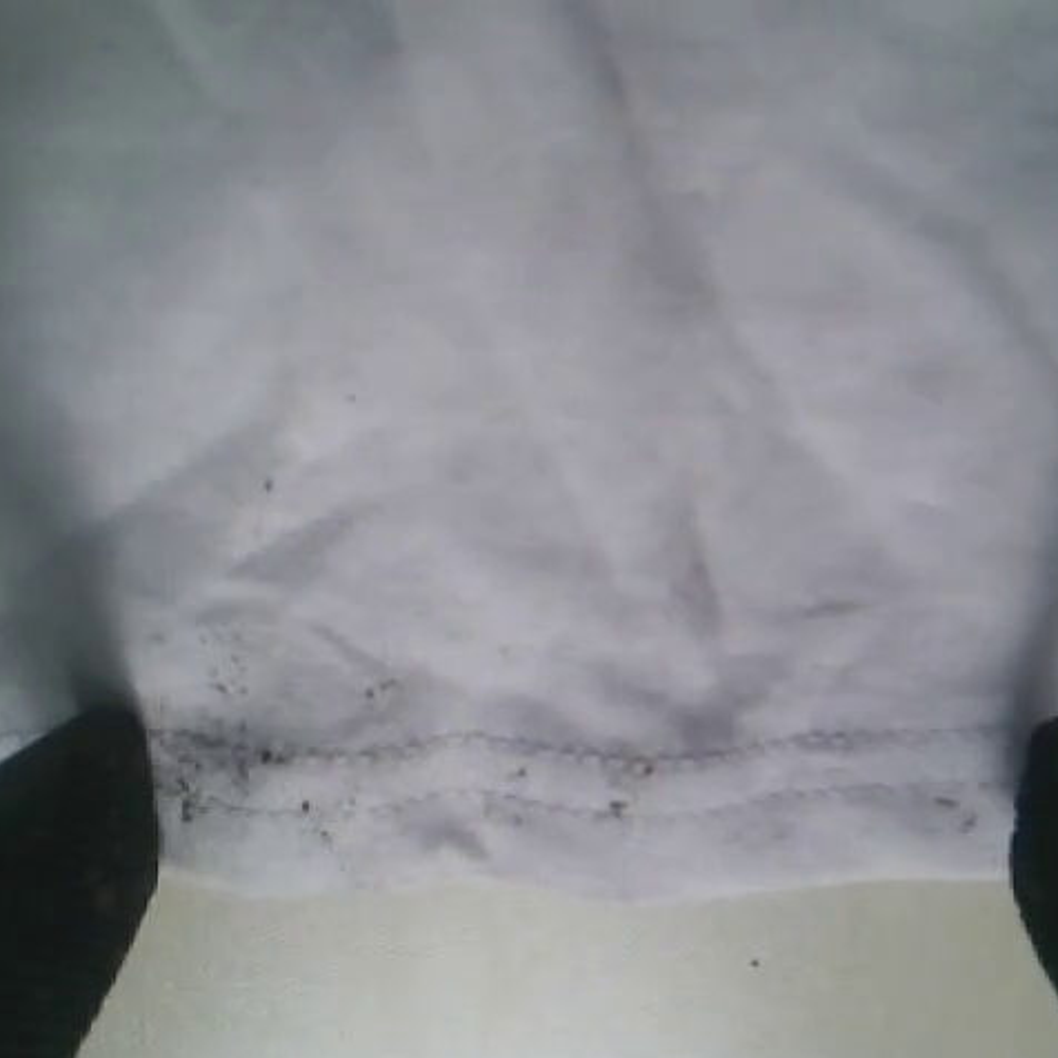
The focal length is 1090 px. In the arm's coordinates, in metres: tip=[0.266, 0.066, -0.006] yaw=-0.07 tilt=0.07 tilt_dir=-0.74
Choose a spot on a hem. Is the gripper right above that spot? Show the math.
Hem: at (590, 767)
Where the gripper would land: (596, 775)
Error right in the image ≈ -0.001 m
Error up in the image ≈ 0.001 m
Image right, in the arm's axes = (cos(yaw), sin(yaw)) = (cos(-0.07), sin(-0.07)) = (0.998, -0.070)
Image up, in the arm's axes = (-sin(yaw), cos(yaw)) = (0.070, 0.998)
Move = error right * image right + error up * image up = -0.001 * (0.998, -0.070) + 0.001 * (0.070, 0.998) = (-0.001, 0.001) m
Goal = tip + move = (0.266, 0.066) + (-0.001, 0.001) = (0.265, 0.067) m
Length of the move = sqrt((-0.001)^2 + 0.001^2) = 0.001 m
Lined up (within 0.02 m)? 0.001 < 0.02, so yes
